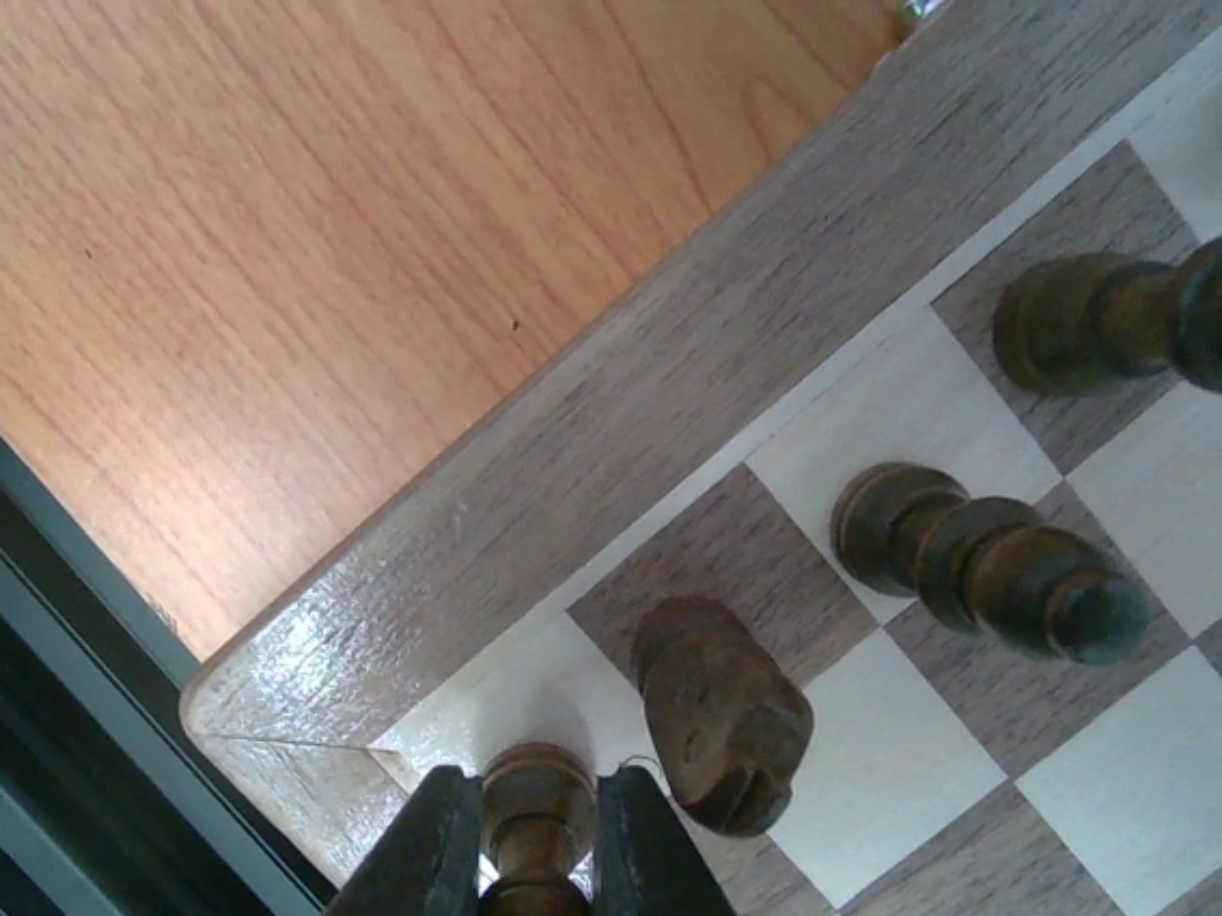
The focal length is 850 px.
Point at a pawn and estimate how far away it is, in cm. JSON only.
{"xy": [1018, 580], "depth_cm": 7.6}
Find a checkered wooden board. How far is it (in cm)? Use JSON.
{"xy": [994, 852], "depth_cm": 11.9}
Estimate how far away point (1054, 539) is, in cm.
7.6
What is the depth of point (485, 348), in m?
0.132
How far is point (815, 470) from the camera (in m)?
0.110
